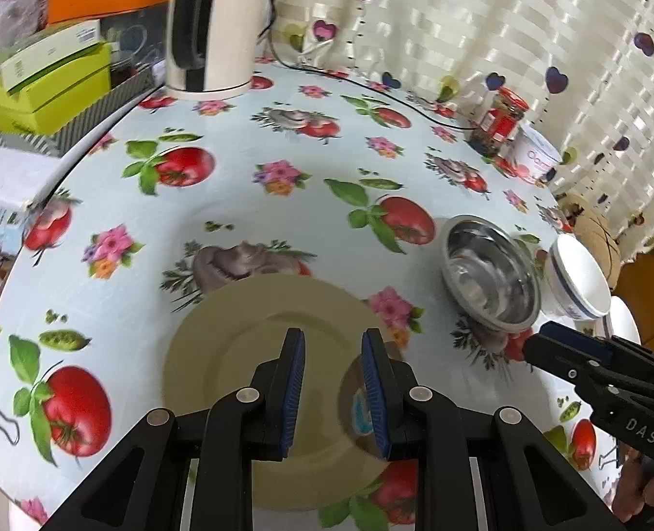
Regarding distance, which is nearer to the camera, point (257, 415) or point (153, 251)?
point (257, 415)

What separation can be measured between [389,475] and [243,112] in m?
0.43

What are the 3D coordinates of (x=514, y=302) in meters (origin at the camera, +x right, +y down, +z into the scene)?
(0.192, 0.039, 0.263)

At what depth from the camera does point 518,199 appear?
426 millimetres

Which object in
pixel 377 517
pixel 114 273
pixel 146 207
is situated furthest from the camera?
pixel 146 207

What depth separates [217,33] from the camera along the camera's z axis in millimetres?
278

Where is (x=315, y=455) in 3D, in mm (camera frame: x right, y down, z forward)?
(-7, 109, 146)

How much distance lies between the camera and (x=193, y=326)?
16.5 centimetres

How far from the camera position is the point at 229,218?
0.830 feet

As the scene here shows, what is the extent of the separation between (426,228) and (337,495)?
266mm

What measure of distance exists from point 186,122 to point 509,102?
0.50 metres

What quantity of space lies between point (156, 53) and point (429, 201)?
570mm

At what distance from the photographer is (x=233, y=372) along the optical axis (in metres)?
0.17

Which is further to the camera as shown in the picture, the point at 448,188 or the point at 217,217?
the point at 448,188

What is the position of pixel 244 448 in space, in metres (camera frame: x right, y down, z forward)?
(-0.020, 0.043, 0.059)

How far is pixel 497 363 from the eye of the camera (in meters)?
0.24

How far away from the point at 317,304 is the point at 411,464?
0.451 feet

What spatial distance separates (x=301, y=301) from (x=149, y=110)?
1.164 ft

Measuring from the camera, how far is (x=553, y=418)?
0.21 metres

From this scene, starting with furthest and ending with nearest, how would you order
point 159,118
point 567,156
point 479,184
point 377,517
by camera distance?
point 567,156, point 479,184, point 159,118, point 377,517

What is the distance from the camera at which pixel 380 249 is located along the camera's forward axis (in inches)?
10.86

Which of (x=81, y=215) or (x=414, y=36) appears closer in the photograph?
(x=81, y=215)

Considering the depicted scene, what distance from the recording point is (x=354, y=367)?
182 mm
